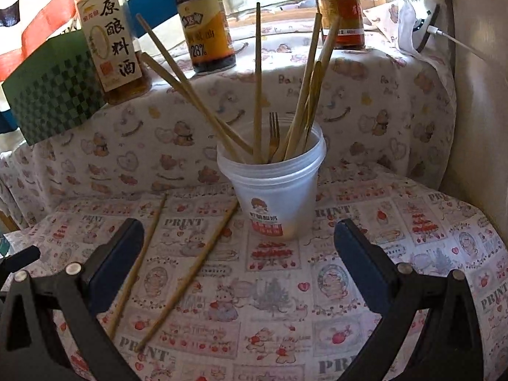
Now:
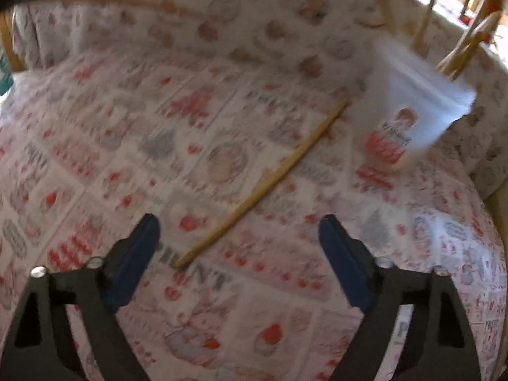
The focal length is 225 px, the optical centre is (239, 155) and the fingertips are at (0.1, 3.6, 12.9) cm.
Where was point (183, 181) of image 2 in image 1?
[132, 300]
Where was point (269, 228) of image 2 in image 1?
[186, 318]
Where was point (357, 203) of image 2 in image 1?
[253, 281]
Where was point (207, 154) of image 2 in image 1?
[143, 279]
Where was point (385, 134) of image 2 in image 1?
[257, 219]
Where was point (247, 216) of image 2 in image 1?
[171, 313]
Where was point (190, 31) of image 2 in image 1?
[117, 181]
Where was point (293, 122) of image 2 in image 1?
[198, 234]
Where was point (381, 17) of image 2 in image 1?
[232, 111]
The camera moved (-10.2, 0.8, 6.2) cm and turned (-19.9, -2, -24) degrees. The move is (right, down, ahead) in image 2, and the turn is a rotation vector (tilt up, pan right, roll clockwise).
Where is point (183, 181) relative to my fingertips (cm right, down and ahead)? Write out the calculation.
Same point in image 1: (132, 300)
Lens distortion: too large to triangulate
Depth ≈ 14.9 cm
Right of the camera = (x − centre x) × depth / focal length = (183 − 239) × 14.9 / 225 = -3.7 cm
Down from the camera = (y − centre y) × depth / focal length = (181 − 155) × 14.9 / 225 = 1.7 cm
From the fingertips = (right, down, depth) − fingertips = (-3.7, 1.7, 14.9) − (0.1, 3.6, 12.9) = (-3.8, -1.9, 2.0) cm
Between the fingers? no
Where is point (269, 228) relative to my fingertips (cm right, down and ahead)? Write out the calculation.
Same point in image 1: (186, 318)
Lens distortion: too large to triangulate
Depth ≈ 13.3 cm
Right of the camera ≈ 1.8 cm
Down from the camera ≈ 4.5 cm
From the fingertips = (right, down, depth) − fingertips = (1.8, 4.5, 13.3) − (0.1, 3.6, 12.9) = (1.7, 0.9, 0.4) cm
Between the fingers? yes
